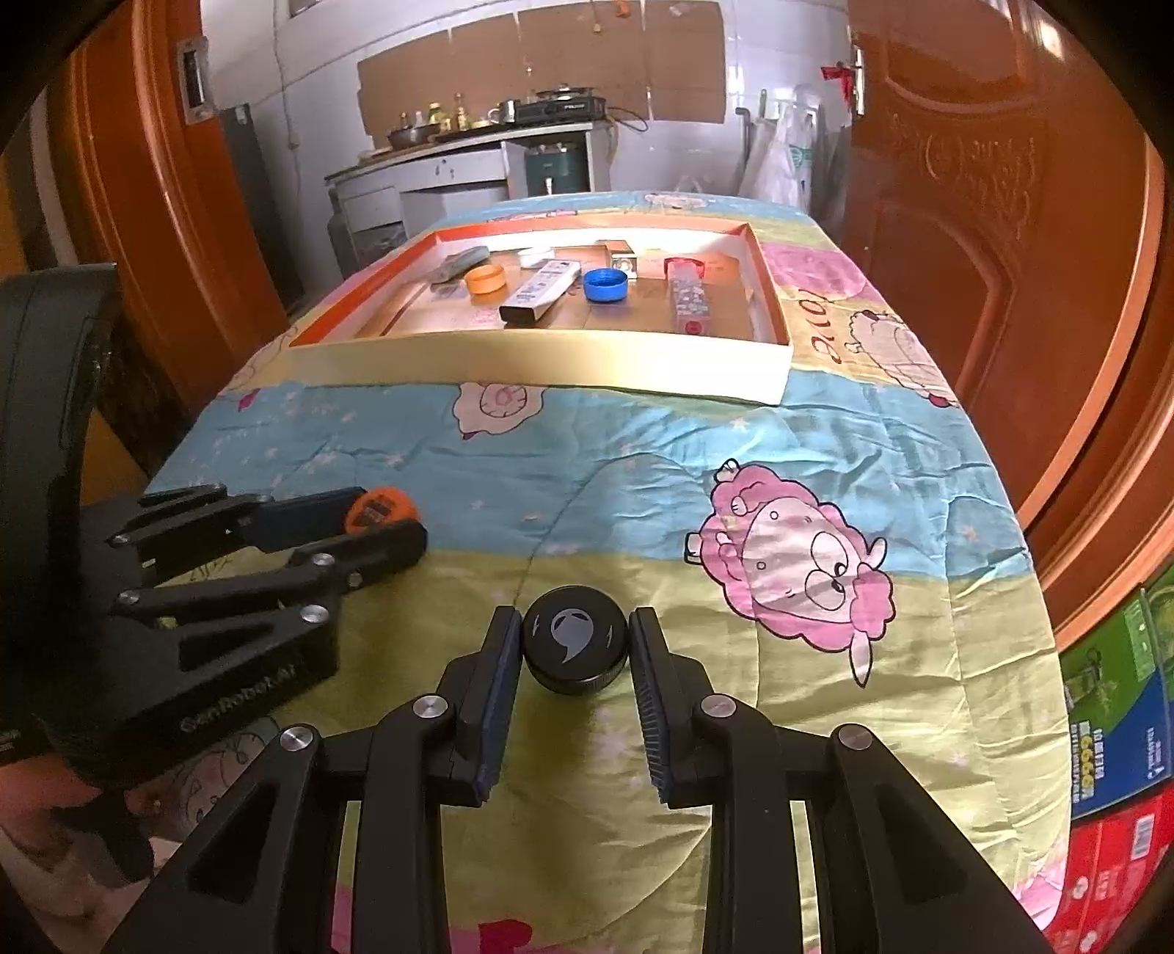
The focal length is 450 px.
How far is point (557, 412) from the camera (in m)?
0.210
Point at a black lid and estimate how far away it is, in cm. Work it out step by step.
Pixel: (572, 630)
Endpoints: (575, 585), (575, 693)
Apparent size = 693 - 585 = 108 px
Actual size ≈ 3.0 cm
Depth = focal length * actual size / apparent size = 450 * 3.0 / 108 = 12.5 cm
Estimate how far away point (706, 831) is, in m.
0.094
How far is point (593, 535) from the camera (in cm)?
16.2
